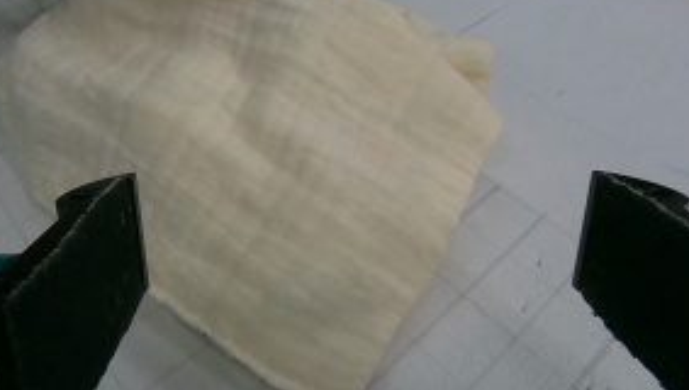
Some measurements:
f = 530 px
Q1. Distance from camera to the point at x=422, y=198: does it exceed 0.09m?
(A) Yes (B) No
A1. A

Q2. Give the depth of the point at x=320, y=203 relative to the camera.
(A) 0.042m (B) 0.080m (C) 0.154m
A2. C

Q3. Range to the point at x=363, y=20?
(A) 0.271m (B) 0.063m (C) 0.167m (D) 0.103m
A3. C

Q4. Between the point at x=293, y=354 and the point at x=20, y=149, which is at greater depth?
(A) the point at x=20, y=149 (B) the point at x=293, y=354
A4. A

